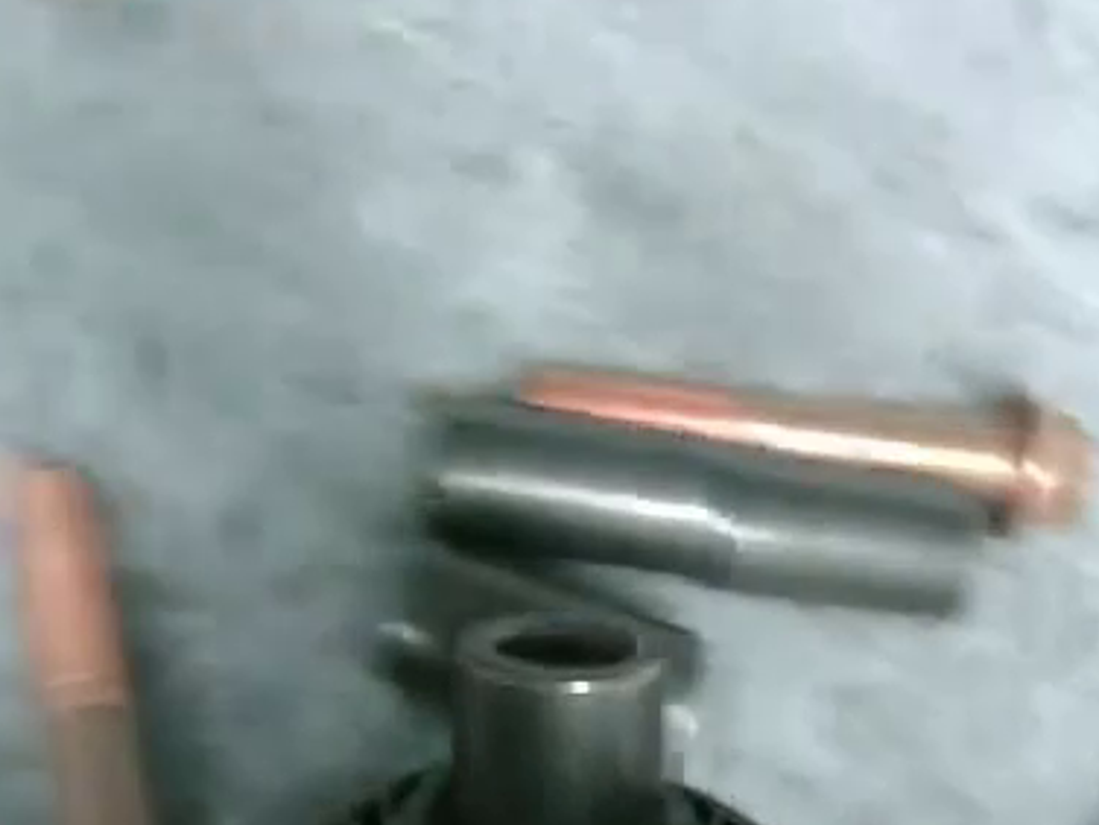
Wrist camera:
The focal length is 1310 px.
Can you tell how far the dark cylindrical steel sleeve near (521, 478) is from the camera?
Approximately 149 mm
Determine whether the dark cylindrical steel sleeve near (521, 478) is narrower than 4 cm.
Yes
